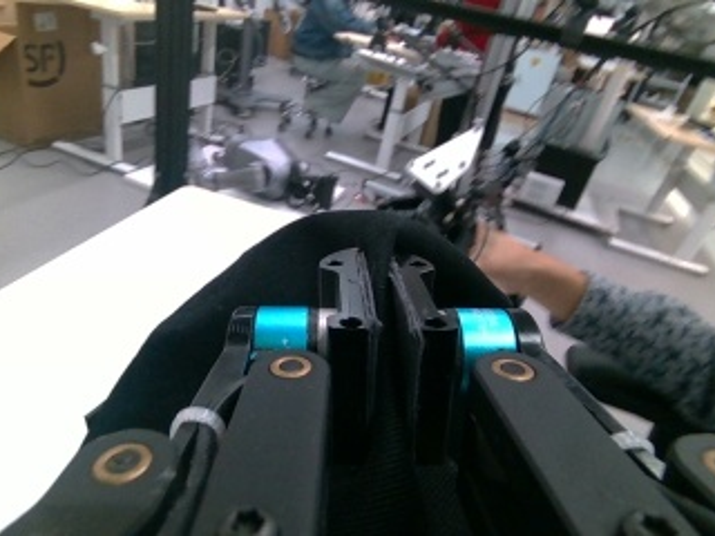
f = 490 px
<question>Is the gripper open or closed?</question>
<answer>The gripper is nearly closed, with only a narrow gap between its jaws.</answer>
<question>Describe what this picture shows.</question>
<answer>A black gripper with shiny blue parts is at a piece of black cloth by a white table, with a person's arm on the right and a busy workshop behind.</answer>
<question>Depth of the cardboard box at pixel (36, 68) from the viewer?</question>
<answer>219 centimeters.</answer>
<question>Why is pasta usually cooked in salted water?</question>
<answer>The salt seasons the pasta as it absorbs water during cooking.</answer>
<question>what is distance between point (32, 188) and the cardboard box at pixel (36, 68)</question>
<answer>66 centimeters.</answer>
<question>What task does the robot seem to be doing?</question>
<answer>It seems to be handling a piece of black fabric, perhaps to fold or move it.</answer>
